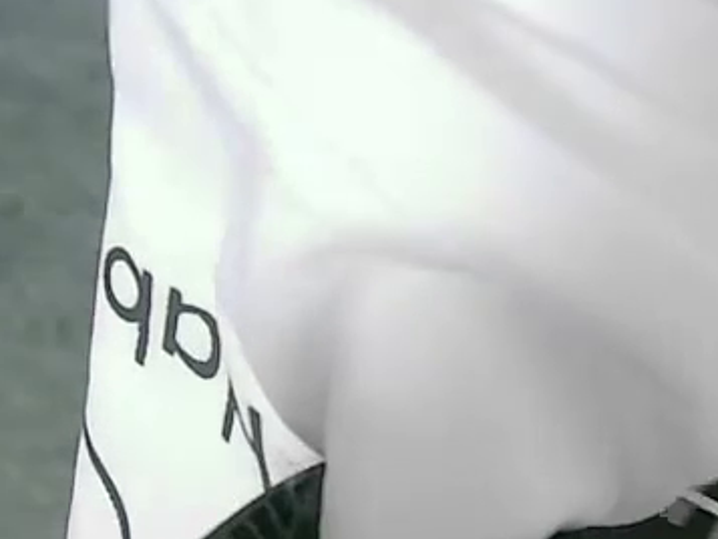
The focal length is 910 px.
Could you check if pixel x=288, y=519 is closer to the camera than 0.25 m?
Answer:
yes
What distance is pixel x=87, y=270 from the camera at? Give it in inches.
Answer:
~9.7 in
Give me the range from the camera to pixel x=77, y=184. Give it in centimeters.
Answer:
~24.4 cm
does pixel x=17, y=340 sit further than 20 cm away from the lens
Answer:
yes
